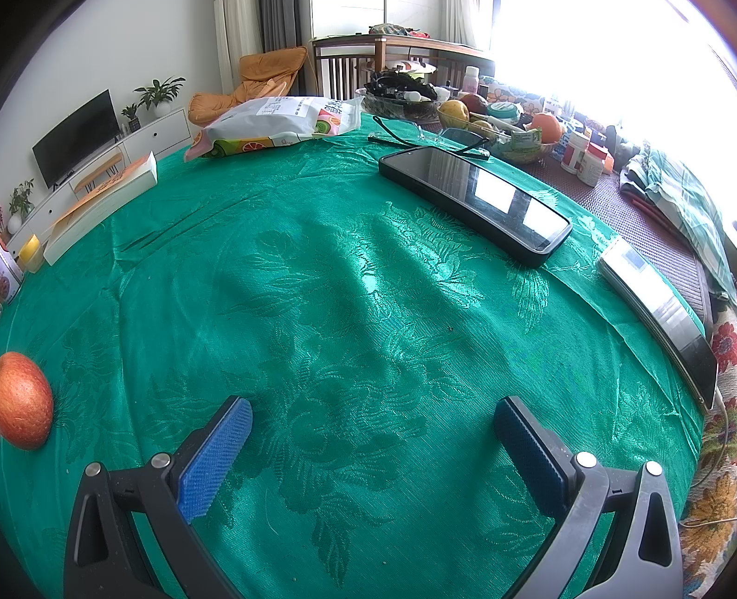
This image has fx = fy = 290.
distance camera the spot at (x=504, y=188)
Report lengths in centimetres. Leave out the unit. 20.1
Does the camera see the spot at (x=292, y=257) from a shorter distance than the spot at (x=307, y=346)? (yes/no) no
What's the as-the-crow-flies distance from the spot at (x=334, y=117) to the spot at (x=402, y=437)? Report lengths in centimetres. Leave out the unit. 32.5
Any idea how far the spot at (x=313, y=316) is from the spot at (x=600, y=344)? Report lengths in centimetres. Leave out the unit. 15.9
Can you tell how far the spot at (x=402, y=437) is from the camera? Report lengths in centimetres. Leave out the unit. 10.0
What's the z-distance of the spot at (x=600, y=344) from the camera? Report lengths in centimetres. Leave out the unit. 12.1
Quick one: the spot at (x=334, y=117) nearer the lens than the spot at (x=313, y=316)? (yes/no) no
